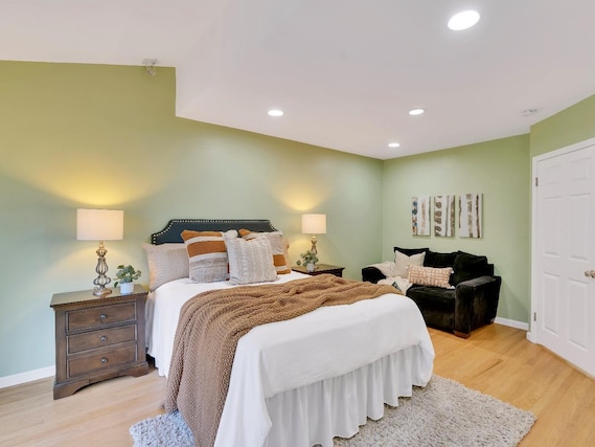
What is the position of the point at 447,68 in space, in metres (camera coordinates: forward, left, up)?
(2.17, -1.08, 1.11)

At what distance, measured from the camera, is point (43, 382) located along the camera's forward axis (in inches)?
105

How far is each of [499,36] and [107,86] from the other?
3.23m

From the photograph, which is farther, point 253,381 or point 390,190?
point 390,190

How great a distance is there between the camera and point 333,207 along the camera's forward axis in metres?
4.80

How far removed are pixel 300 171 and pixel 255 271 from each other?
1984 mm

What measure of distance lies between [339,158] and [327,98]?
214cm

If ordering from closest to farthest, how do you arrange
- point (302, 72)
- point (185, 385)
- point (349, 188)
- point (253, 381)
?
1. point (253, 381)
2. point (185, 385)
3. point (302, 72)
4. point (349, 188)

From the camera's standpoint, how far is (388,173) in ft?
17.7

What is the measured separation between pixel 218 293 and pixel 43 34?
2.34 metres

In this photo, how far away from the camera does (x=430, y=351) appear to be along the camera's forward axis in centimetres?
235

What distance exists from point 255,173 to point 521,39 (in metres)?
2.90

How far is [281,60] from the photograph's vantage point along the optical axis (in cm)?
212

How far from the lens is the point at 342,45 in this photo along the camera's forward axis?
1918 millimetres

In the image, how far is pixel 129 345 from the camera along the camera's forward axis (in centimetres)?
266

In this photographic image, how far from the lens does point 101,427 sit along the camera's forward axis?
206cm

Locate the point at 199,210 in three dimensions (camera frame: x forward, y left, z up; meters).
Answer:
(3.52, 1.10, 0.14)

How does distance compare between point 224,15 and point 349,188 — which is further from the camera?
point 349,188

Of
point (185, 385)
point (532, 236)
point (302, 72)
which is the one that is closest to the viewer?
point (185, 385)

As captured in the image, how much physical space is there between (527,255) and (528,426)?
8.05ft

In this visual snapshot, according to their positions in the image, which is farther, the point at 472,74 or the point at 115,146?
the point at 115,146

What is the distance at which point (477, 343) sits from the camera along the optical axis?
3331 mm

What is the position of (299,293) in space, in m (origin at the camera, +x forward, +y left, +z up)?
(2.37, -0.02, -0.54)
